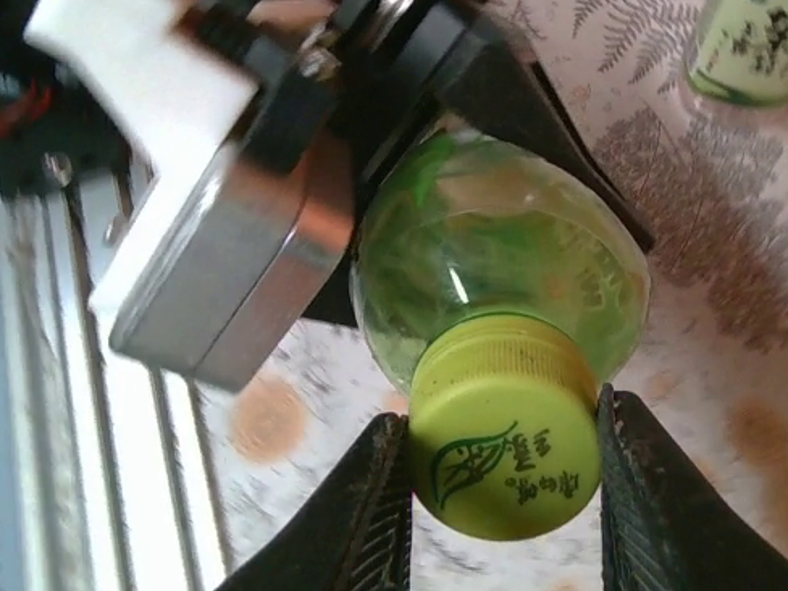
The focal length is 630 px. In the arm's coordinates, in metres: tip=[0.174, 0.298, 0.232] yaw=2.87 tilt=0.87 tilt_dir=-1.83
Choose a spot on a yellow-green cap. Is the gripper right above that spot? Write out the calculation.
Yellow-green cap: at (536, 454)
Spot straight below the gripper: (506, 468)
Offset right in the image ~ 0.004 m
Offset up in the image ~ -0.004 m
Image right, in the arm's axes = (cos(yaw), sin(yaw)) = (cos(2.87), sin(2.87)) = (-0.963, 0.268)
Image up, in the arm's axes = (-sin(yaw), cos(yaw)) = (-0.268, -0.963)
Move = offset right * image right + offset up * image up = 0.004 * (-0.963, 0.268) + (-0.004) * (-0.268, -0.963) = (-0.003, 0.005) m
New position = tip + move = (0.174, 0.298) + (-0.003, 0.005) = (0.171, 0.303) m
Length of the move = sqrt((-0.003)**2 + 0.005**2) = 0.006 m
Lined up (within 0.02 m)? 0.006 < 0.02, so yes
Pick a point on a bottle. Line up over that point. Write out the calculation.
Bottle: at (501, 281)
Spot straight below the gripper: (506, 468)
Offset right in the image ~ 0.000 m
Offset up in the image ~ 0.029 m
Image right, in the arm's axes = (cos(yaw), sin(yaw)) = (cos(2.87), sin(2.87)) = (-0.963, 0.268)
Image up, in the arm's axes = (-sin(yaw), cos(yaw)) = (-0.268, -0.963)
Move = offset right * image right + offset up * image up = 0.000 * (-0.963, 0.268) + 0.029 * (-0.268, -0.963) = (-0.008, -0.028) m
New position = tip + move = (0.174, 0.298) + (-0.008, -0.028) = (0.166, 0.270) m
Length of the move = sqrt((-0.008)**2 + (-0.028)**2) = 0.029 m
Lined up to begin with (within 0.02 m)? 0.029 >= 0.02, so no
